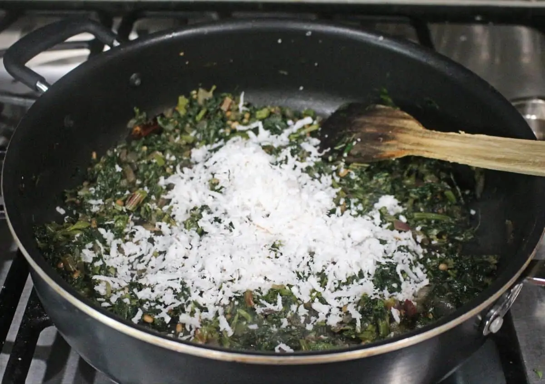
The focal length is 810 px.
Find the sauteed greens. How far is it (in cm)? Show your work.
Pixel: (221, 216)
Opposite edges: (35, 229), (496, 258)
Size in the image = √((496 − 35)² + (258 − 229)²) = 462 px
Physical size ≈ 27.7 cm
Distance from the camera = focal length × physical size ÷ size in the image = 810 × 27.7 ÷ 462 = 48.6 cm
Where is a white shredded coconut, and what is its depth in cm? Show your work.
Pixel: (259, 239)
Opposite edges: (81, 253), (422, 250)
Size in the image = √((422 − 81)² + (253 − 250)²) = 341 px
Physical size ≈ 20.2 cm
Distance from the camera = focal length × physical size ÷ size in the image = 810 × 20.2 ÷ 341 = 48.0 cm
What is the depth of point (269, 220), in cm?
48.9
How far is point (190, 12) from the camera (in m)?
0.56
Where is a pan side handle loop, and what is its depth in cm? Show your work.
Pixel: (47, 42)
Opposite edges: (6, 68), (98, 22)
Size in the image = √((98 − 6)² + (68 − 22)²) = 103 px
Physical size ≈ 6.2 cm
Distance from the camera = focal length × physical size ÷ size in the image = 810 × 6.2 ÷ 103 = 48.8 cm
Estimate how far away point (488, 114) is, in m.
0.48
